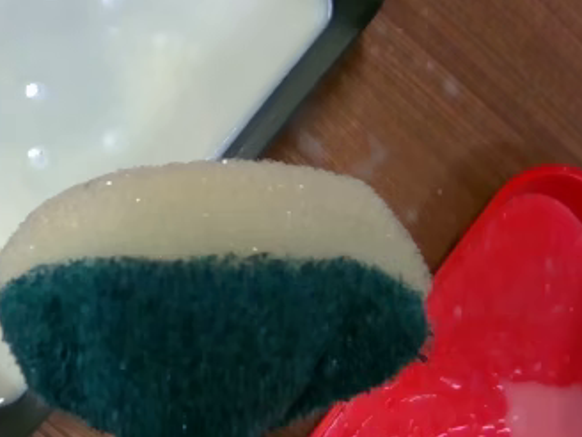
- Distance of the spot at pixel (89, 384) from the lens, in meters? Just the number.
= 0.063
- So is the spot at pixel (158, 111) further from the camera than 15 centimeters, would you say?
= yes
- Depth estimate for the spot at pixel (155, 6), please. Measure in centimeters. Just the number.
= 25.8
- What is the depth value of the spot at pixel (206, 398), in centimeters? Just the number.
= 6.3
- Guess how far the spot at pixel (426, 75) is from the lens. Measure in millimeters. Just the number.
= 312
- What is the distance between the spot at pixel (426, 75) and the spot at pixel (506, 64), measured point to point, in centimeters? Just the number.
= 4.9
